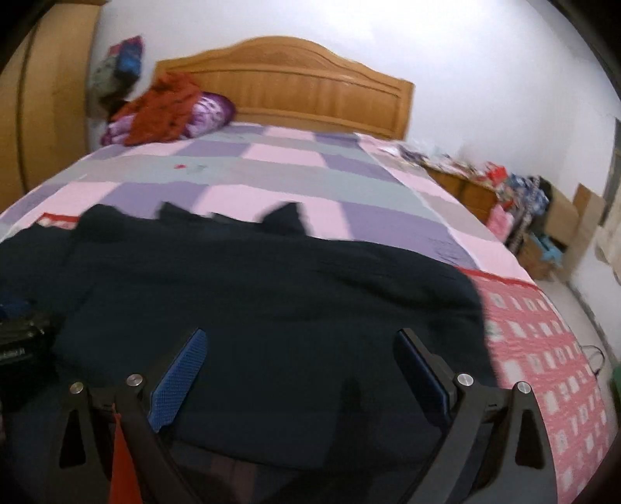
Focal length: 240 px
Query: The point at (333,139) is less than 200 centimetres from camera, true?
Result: yep
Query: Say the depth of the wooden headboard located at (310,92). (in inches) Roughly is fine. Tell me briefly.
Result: From the viewpoint of this photo, the wooden headboard located at (310,92) is 56 inches away.
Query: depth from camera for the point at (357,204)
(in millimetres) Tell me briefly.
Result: The estimated depth of the point at (357,204) from the camera is 572 millimetres.
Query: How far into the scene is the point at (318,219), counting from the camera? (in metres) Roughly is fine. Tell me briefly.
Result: In camera coordinates, the point at (318,219) has a depth of 0.47 metres.
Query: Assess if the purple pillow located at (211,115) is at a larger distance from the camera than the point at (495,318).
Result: yep
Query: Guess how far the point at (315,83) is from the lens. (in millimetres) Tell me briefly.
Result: The estimated depth of the point at (315,83) from the camera is 1370 millimetres.
